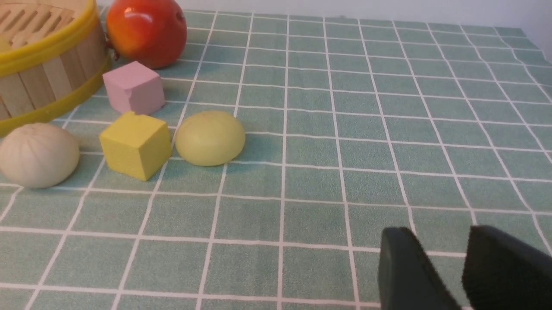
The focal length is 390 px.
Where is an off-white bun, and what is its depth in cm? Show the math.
Position in the image: (38, 154)
Edges: (40, 122), (40, 188)
Span in the image = 188 - 122 = 66 px
Actual span: about 4.9 cm
Depth = focal length * actual span / span in the image = 390 * 4.9 / 66 = 29.0 cm
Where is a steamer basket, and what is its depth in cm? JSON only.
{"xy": [48, 82], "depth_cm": 33.7}
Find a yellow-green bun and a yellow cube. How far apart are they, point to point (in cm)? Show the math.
Yellow-green bun: at (209, 137), depth: about 30.2 cm
Yellow cube: at (134, 144), depth: about 28.4 cm
Difference in the image plane: about 5.1 cm
Depth difference = 30.2 - 28.4 = 1.8 cm
Distance = sqrt(difference in the image plane^2 + depth difference^2) = sqrt(5.1^2 + 1.8^2) = 5.4 cm
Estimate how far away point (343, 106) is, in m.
0.40
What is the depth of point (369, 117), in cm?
39.0
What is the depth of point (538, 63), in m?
0.50
